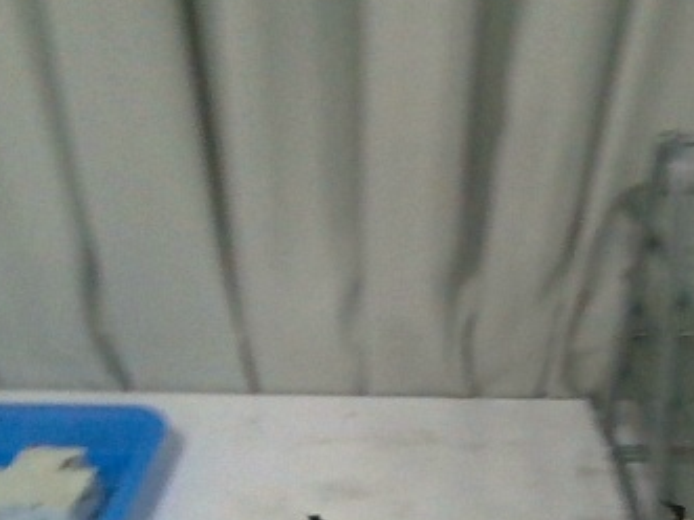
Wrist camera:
sensor-to-spot at (141, 349) distance (cm) = 68.6
the spot at (101, 330) camera range (cm) = 67.8
depth reading for the spot at (347, 51) (cm) = 54.9
depth reading for the spot at (493, 288) (cm) = 61.6
depth at the spot at (265, 244) (cm) = 62.2
the spot at (217, 193) distance from viewpoint (cm) = 61.6
Euclidean the spot at (347, 51)–the spot at (315, 382) (cm) = 27.2
